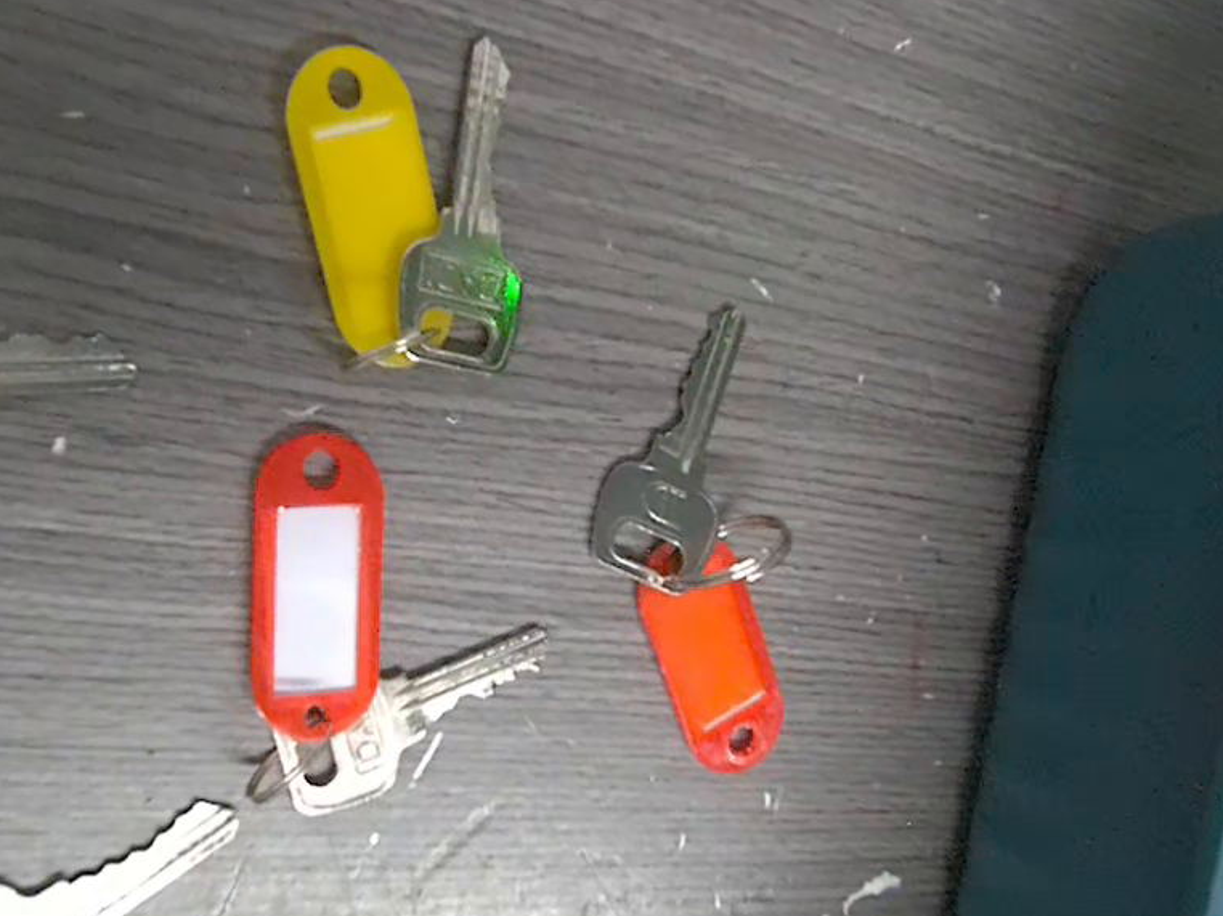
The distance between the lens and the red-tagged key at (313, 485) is 18.3 cm.
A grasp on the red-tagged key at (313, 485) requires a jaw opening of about 2.2 cm.
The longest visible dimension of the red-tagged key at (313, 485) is 5.0 cm.
